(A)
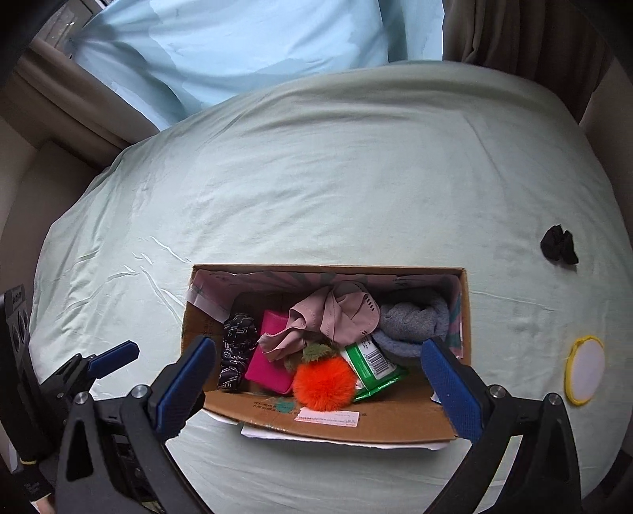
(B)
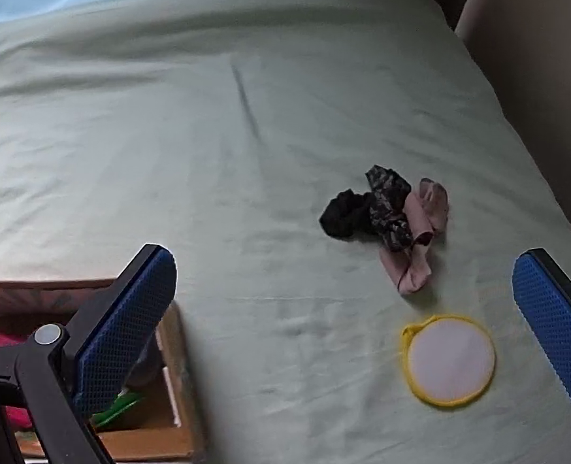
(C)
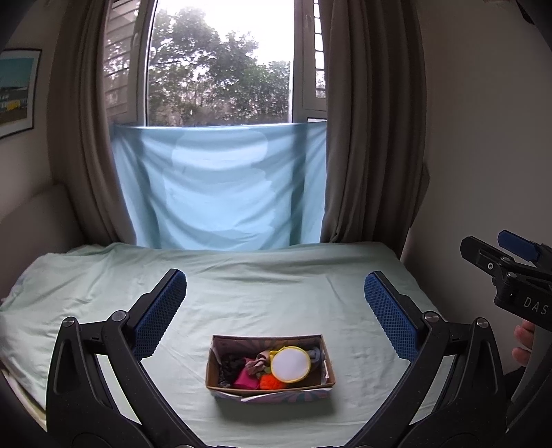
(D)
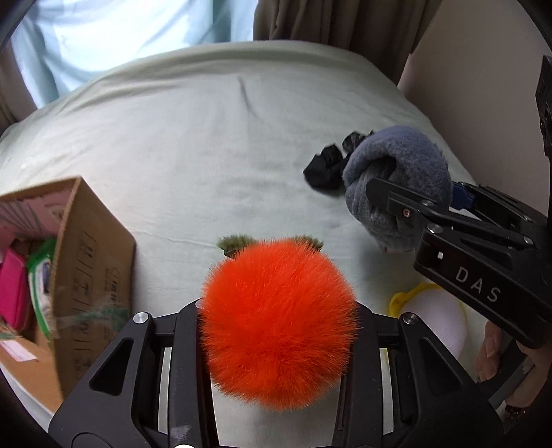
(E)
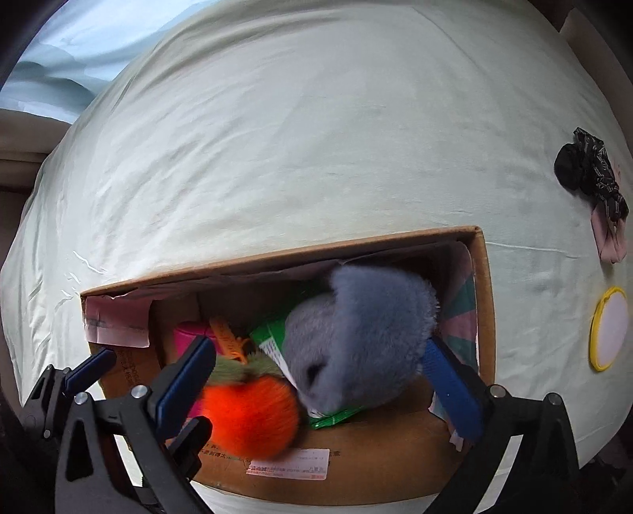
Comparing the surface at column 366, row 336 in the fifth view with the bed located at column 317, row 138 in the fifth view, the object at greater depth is the bed located at column 317, row 138 in the fifth view.
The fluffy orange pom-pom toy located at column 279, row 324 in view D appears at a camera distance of 4.9cm.
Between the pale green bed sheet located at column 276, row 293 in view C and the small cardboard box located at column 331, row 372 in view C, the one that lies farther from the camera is the pale green bed sheet.
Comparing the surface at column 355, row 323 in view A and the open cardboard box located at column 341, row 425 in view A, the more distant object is the surface at column 355, row 323 in view A.
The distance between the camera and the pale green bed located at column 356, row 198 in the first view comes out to 35.5cm.
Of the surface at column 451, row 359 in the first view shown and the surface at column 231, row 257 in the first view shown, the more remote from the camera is the surface at column 231, row 257 in the first view shown.
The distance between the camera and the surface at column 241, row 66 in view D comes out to 36.9cm.
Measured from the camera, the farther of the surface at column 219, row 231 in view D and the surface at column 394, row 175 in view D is the surface at column 219, row 231 in view D.
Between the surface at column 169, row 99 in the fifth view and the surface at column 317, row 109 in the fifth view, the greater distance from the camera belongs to the surface at column 169, row 99 in the fifth view.
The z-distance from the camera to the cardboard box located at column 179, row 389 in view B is 34.9cm.
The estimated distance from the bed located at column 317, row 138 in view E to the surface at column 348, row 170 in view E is 4.4cm.
